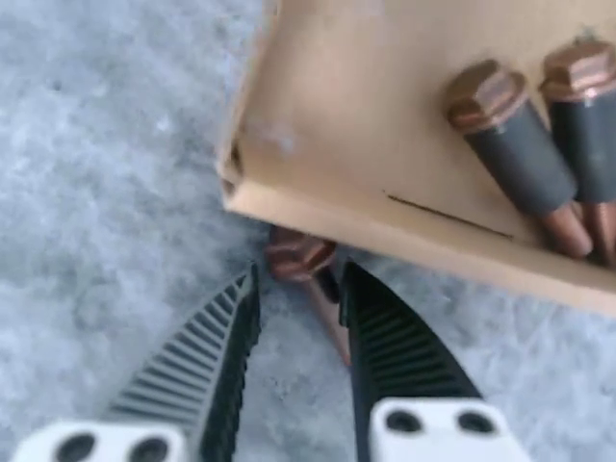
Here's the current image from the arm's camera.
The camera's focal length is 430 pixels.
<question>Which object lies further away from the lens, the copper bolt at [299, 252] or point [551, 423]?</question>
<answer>point [551, 423]</answer>
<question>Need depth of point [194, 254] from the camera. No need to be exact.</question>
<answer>approx. 13 cm</answer>
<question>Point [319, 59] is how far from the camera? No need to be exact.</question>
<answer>approx. 12 cm</answer>
